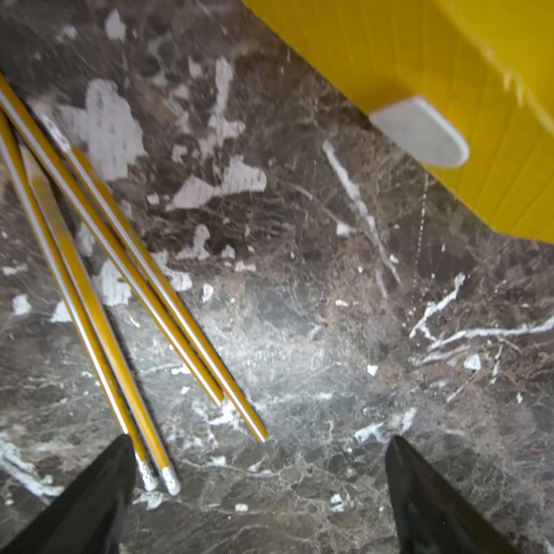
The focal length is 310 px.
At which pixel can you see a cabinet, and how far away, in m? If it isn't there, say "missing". missing
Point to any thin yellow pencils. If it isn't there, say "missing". (79, 275)
